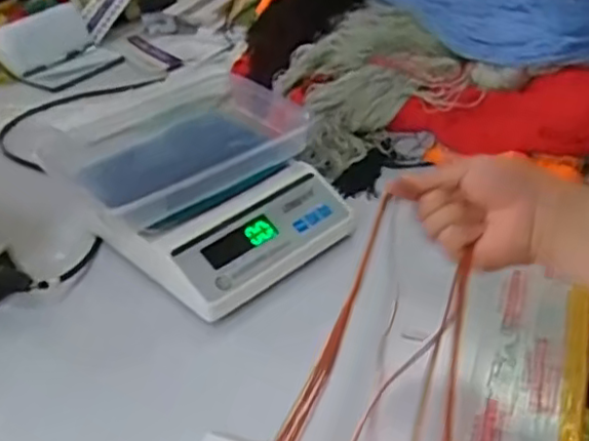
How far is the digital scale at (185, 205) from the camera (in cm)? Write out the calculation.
Endpoints: (102, 239), (301, 106)
Actual size ≈ 24.5 cm
Size in the image = √((301 − 102)² + (239 − 106)²) = 239 px
Focal length ≈ 670 px
Depth = focal length × actual size / size in the image = 670 × 24.5 / 239 = 68.7 cm
